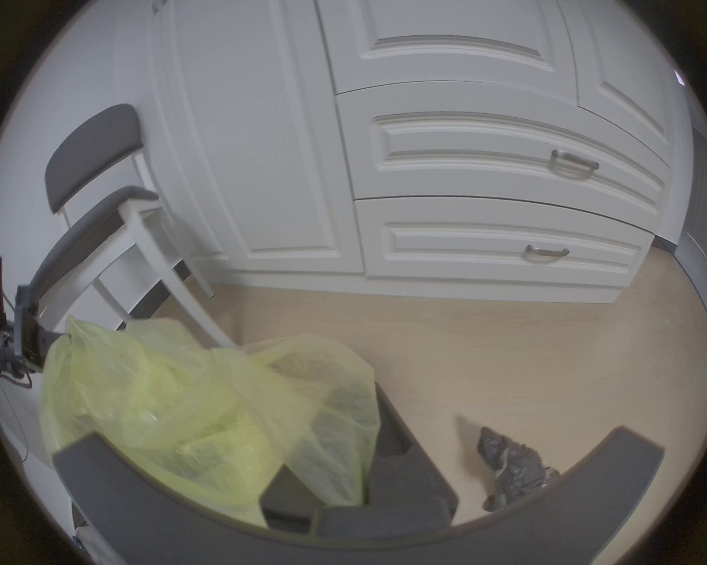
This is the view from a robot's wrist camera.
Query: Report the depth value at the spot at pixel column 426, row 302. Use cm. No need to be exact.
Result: 46 centimetres.
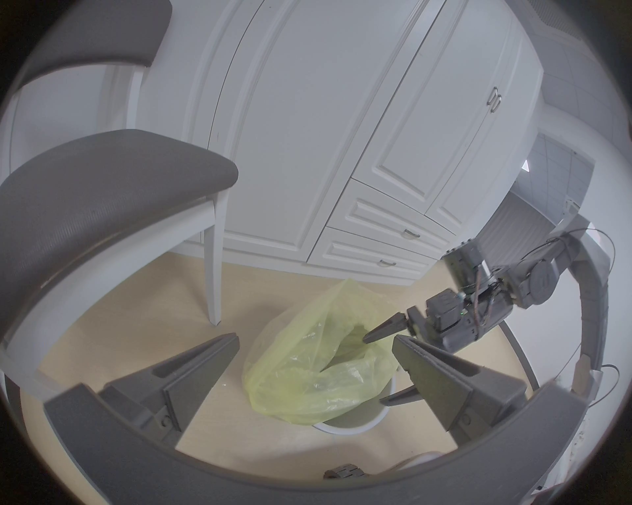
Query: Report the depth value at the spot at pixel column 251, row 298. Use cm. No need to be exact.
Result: 56 centimetres.
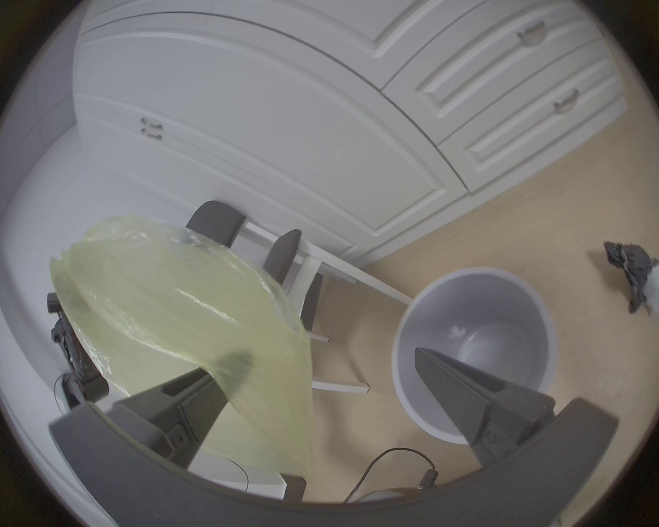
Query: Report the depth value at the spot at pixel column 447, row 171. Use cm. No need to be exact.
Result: 38 centimetres.
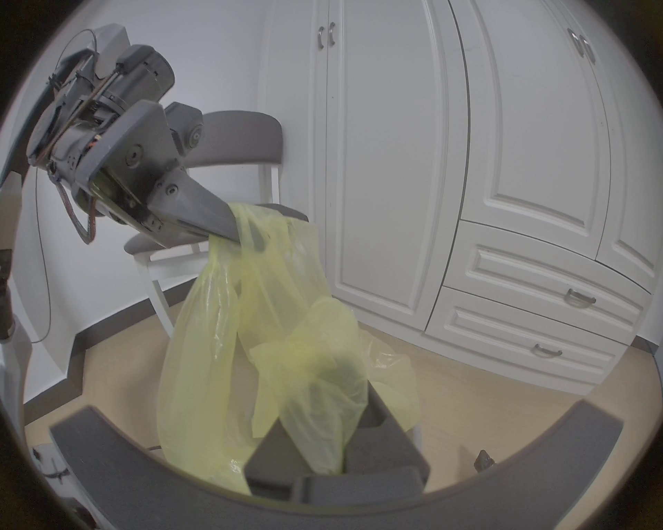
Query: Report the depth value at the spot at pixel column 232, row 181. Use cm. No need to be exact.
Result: 82 centimetres.
